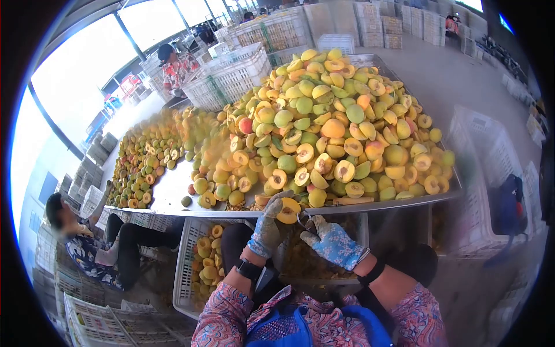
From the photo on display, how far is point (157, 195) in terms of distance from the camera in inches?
32.14

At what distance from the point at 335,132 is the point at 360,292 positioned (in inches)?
18.28

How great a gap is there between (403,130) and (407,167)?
0.120 metres

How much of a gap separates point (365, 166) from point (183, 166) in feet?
2.847

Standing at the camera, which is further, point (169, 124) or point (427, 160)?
point (169, 124)

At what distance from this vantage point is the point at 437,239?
46.5 cm

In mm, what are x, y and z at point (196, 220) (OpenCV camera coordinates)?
(-475, 227, 883)

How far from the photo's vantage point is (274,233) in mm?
386

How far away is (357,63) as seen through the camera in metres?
0.950

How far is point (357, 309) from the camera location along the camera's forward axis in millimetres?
246

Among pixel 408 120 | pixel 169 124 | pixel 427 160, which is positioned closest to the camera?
pixel 427 160

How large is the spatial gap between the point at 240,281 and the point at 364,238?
0.444 m

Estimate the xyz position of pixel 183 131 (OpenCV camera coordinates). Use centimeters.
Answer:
(-62.3, -30.2, 96.3)

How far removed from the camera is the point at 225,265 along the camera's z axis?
486 mm

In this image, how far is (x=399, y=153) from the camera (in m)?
0.454

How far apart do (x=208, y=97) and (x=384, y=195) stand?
1086mm

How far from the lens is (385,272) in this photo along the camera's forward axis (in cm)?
28.0

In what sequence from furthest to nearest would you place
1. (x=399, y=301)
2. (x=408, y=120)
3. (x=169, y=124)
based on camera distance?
(x=169, y=124), (x=408, y=120), (x=399, y=301)

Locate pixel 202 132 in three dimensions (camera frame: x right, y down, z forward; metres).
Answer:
(-0.463, -0.272, 0.931)

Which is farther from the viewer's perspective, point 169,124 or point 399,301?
point 169,124

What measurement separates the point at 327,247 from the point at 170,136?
118.4 cm

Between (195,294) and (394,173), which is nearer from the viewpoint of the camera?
(394,173)

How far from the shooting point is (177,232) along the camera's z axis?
1.105m
